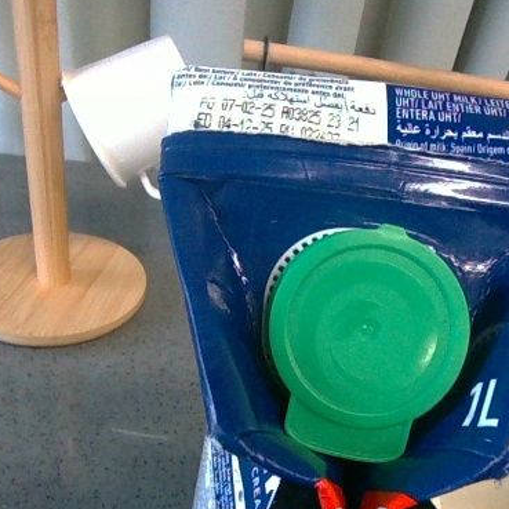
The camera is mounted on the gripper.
(1) Camera-to-green cap range (inches)? Answer in JSON.
Solution: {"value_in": 3.0}
(2) Camera-to-small white cup range (inches)? Answer in JSON.
Solution: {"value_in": 11.8}
(3) Camera-to-wooden mug tree range (inches)? Answer in JSON.
Solution: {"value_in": 14.2}
